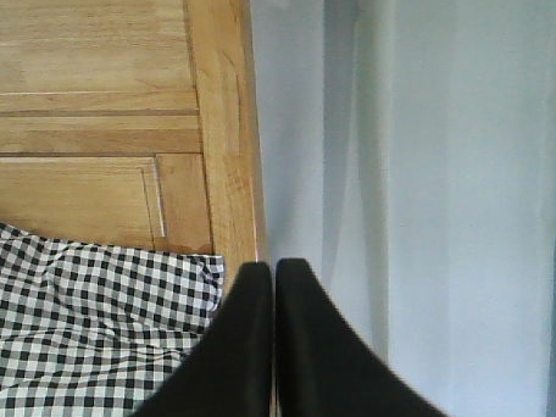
[INFO] the surface at x=474, y=350 vs the surface at x=422, y=106 nearer: The surface at x=422, y=106
[INFO] distant one of the surface at x=307, y=288, the surface at x=516, y=233: The surface at x=516, y=233
[INFO] Euclidean distance the surface at x=422, y=106 to the surface at x=307, y=288: 69.5 cm
[INFO] the surface at x=416, y=20 to the surface at x=516, y=233 dist: 31.6 cm
[INFO] the surface at x=38, y=266 observed depth: 77.4 cm
[INFO] depth reading for the surface at x=416, y=20: 71.5 cm
